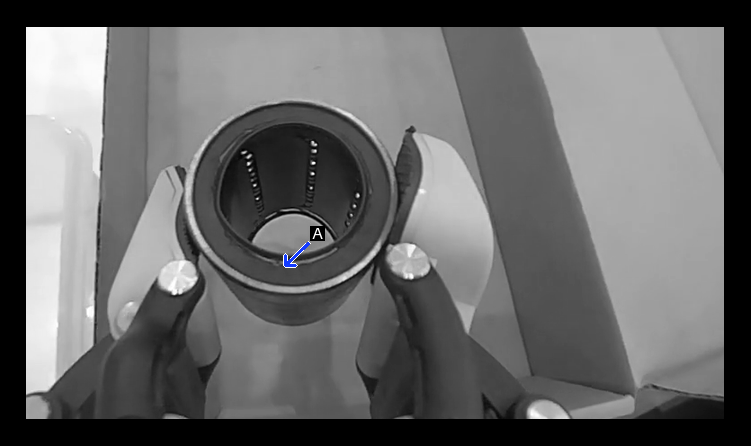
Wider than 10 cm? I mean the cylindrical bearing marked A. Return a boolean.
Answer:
false
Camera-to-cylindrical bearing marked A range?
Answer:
Close to 10.0 cm.
